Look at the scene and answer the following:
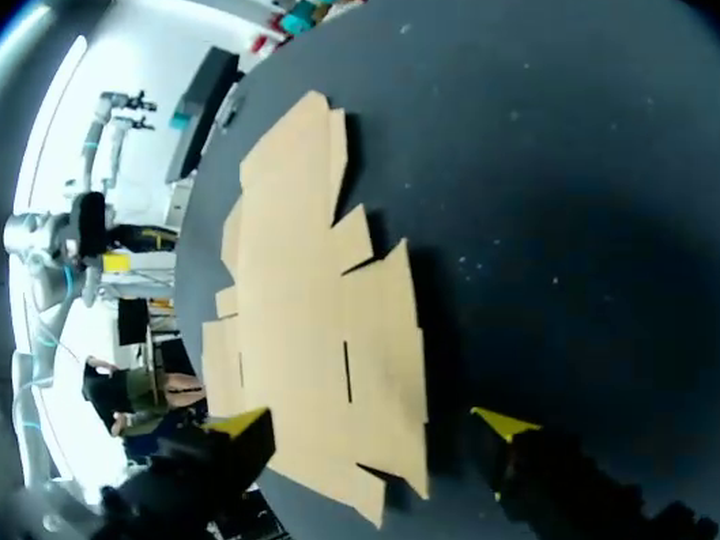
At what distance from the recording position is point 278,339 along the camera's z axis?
258mm

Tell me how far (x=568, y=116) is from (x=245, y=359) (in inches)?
14.60

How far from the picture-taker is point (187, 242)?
25.12 inches

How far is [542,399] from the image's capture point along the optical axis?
0.343ft

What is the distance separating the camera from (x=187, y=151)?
42.79 inches

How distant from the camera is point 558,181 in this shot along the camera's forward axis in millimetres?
114

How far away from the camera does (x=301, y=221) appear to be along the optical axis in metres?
0.253

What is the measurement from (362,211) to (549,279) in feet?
0.411

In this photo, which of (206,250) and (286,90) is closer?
(286,90)

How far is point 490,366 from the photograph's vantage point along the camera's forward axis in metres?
0.127

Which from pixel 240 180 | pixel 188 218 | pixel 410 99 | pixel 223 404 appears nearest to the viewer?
pixel 410 99

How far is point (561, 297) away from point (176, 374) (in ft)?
9.319

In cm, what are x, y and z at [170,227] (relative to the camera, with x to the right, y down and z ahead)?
(-187.1, -47.5, 236.6)

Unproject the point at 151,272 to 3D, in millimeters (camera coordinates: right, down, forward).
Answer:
(-1382, -28, 1529)

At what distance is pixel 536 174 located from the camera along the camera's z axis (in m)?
0.123

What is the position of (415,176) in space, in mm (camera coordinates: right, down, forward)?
(36, -62, 178)

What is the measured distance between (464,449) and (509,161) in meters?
0.161

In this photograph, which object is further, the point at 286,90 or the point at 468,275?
the point at 286,90

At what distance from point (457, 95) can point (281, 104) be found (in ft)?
0.976

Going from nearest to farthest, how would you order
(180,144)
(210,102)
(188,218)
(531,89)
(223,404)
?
(531,89) < (223,404) < (188,218) < (210,102) < (180,144)

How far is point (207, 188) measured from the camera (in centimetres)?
56.5

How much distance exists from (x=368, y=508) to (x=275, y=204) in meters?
0.294

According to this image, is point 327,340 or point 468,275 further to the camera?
point 327,340
